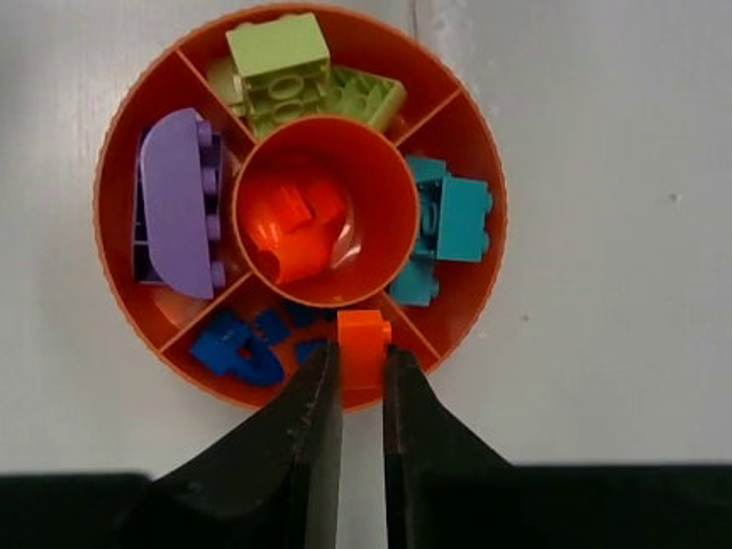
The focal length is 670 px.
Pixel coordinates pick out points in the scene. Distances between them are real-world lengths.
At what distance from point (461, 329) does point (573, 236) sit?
13.5 centimetres

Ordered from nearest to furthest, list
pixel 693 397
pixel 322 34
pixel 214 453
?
1. pixel 214 453
2. pixel 322 34
3. pixel 693 397

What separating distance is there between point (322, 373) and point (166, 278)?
11.2 centimetres

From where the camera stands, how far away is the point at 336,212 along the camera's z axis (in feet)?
0.882

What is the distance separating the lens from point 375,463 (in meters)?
0.345

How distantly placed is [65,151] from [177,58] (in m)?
0.108

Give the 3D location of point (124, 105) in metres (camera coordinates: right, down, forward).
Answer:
(-0.079, -0.055, 0.221)

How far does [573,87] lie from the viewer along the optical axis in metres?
0.355

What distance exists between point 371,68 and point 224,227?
8.9 cm

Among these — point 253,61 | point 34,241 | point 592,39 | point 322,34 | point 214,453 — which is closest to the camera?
point 214,453

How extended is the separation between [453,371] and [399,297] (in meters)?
0.085

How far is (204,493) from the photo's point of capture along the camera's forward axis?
7.2cm

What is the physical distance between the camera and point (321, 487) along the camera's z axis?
10.7 cm

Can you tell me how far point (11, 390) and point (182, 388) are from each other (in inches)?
2.93

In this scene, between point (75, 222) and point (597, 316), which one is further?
point (597, 316)

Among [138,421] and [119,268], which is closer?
[119,268]

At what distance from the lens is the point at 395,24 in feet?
1.095

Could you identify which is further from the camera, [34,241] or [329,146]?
[34,241]

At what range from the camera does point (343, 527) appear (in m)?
0.343

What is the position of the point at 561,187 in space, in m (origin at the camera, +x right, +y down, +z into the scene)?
(0.106, -0.047, 0.356)

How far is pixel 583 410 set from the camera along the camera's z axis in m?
0.368

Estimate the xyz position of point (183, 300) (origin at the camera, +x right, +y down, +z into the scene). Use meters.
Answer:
(-0.066, 0.010, 0.246)

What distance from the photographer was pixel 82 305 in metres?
0.310
